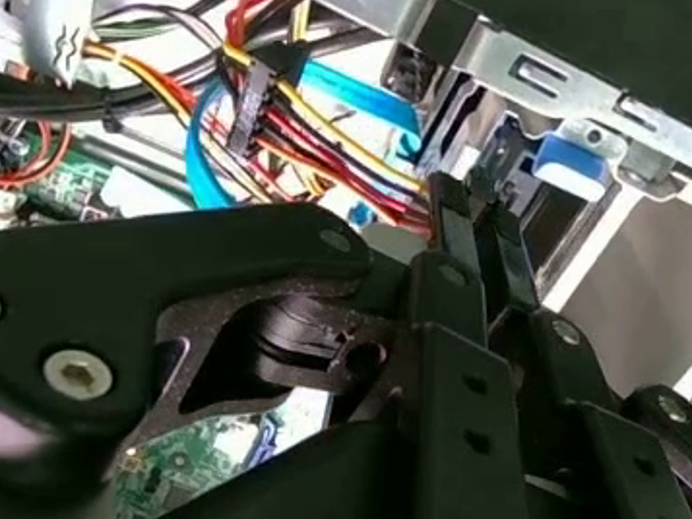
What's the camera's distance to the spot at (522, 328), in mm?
131 mm
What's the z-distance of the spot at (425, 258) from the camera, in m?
0.12 m
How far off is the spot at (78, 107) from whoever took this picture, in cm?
28 cm
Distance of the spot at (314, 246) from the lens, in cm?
11 cm
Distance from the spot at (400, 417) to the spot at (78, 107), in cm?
23 cm
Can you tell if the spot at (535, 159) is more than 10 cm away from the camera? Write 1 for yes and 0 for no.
1
